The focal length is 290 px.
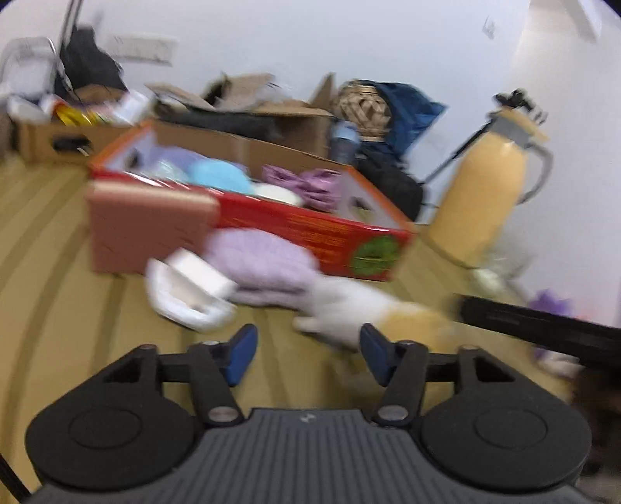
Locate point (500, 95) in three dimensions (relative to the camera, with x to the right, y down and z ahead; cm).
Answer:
(69.4, -59.2, 75.6)

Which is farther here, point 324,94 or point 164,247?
point 324,94

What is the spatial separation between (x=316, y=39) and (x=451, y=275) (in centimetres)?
85.2

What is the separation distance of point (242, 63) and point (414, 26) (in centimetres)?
66.6

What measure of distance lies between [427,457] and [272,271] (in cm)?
18.3

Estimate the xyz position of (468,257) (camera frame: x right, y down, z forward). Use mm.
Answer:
(288, -3, 472)

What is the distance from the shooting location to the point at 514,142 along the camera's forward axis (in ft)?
1.265

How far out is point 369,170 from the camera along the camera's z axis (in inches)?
23.57

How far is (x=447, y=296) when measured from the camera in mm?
362

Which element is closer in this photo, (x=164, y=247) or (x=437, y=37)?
(x=164, y=247)

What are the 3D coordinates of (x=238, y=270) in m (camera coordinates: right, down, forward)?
(-0.051, 0.008, 0.204)

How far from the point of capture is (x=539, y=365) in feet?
0.969

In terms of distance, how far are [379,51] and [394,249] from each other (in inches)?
36.41

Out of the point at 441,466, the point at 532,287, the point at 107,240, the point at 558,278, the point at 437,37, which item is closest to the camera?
the point at 441,466

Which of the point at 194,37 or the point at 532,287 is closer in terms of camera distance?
the point at 194,37

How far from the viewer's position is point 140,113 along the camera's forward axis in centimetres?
32.3

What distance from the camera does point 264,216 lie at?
0.238 metres

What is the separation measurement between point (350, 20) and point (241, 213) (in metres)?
0.953

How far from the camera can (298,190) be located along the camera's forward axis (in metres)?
0.398

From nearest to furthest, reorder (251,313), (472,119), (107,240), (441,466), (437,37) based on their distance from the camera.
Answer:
1. (441,466)
2. (107,240)
3. (251,313)
4. (437,37)
5. (472,119)

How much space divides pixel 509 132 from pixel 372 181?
11.83 inches

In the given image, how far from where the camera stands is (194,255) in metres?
0.189

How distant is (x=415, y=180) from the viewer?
0.791 metres
